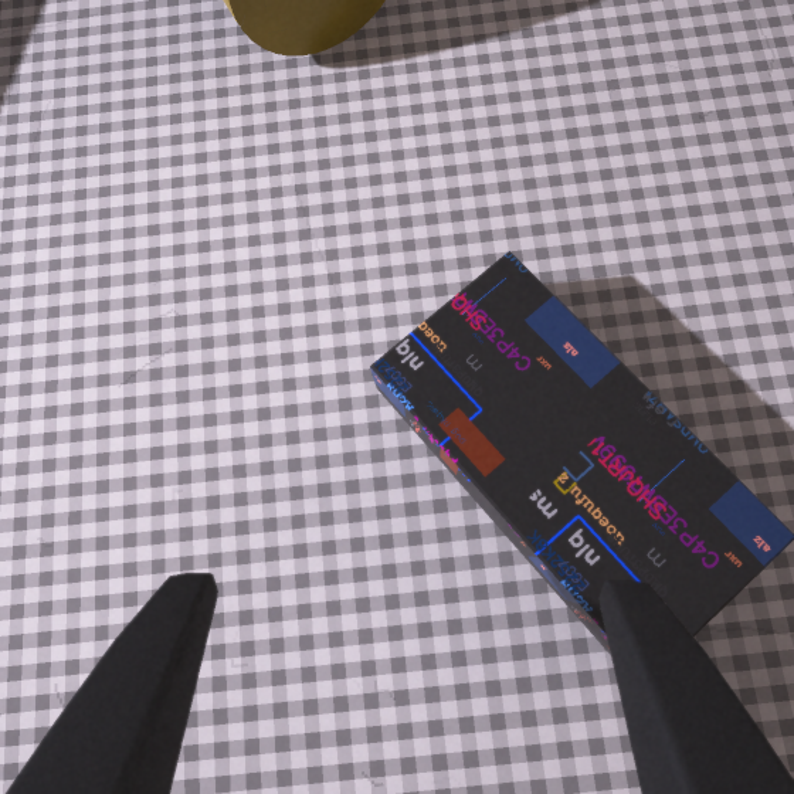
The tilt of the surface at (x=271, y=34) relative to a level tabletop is 90 deg.
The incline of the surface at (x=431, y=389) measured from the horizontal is 0 deg.
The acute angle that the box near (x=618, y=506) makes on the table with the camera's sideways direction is 50 deg.
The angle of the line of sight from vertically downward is 14 deg.
